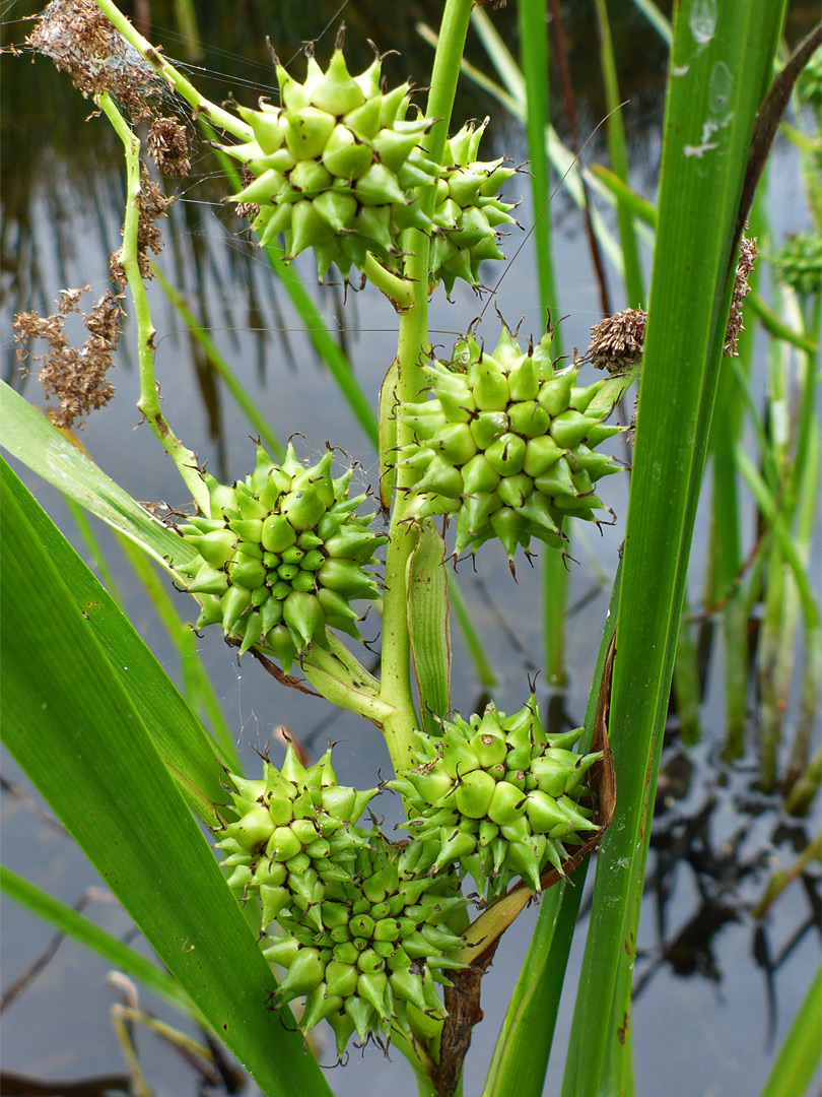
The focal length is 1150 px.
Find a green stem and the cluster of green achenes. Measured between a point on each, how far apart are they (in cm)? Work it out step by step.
Green stem: at (145, 315), depth ≈ 13.7 cm
Cluster of green achenes: at (399, 888), depth ≈ 12.9 cm
Offset in the image plane ≈ 7.3 cm
Depth offset = 13.7 − 12.9 = 0.8 cm
Total distance = √(offset in the image plane² + depth offset²) = √(7.3² + 0.8²) = 7.3 cm
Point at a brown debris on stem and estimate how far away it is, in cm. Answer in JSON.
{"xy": [70, 361], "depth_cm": 14.5}
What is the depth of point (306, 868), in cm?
12.5
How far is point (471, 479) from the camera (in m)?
0.116
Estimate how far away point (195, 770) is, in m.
0.137
